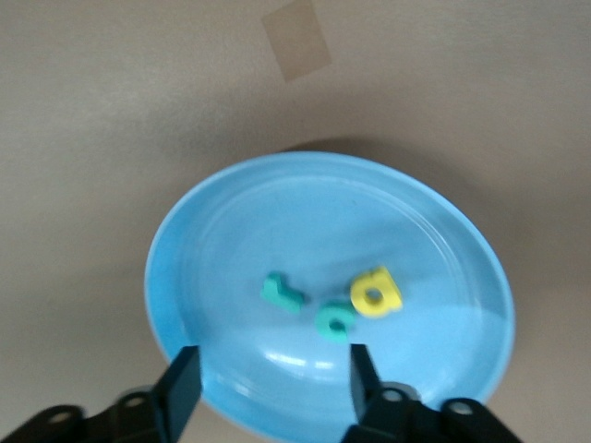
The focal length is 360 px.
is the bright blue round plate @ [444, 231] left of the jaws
No.
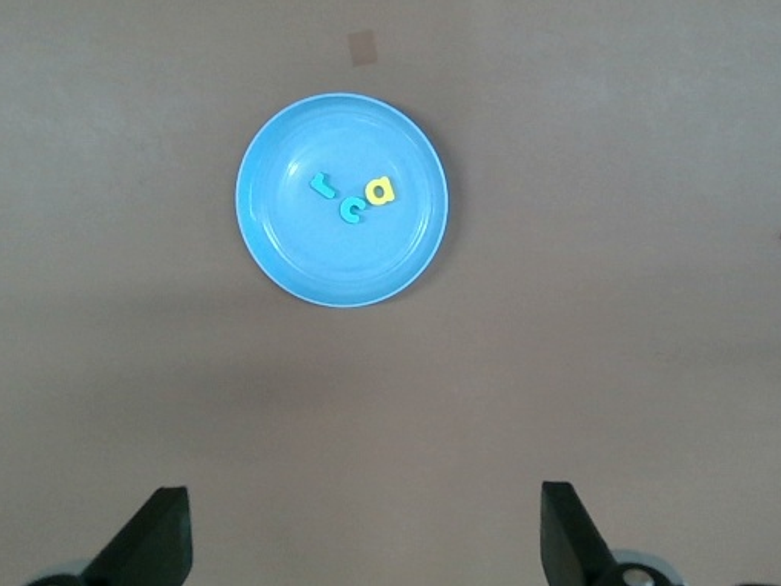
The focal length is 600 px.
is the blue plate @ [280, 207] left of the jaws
Yes.
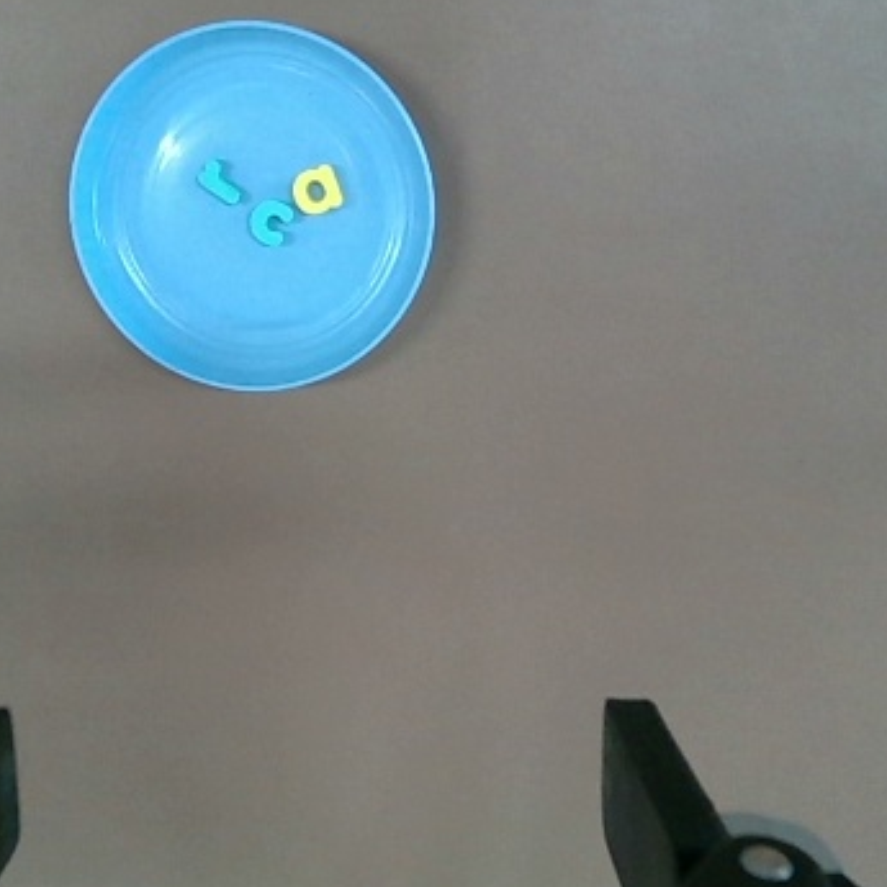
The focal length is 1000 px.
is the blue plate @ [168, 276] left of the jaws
Yes.
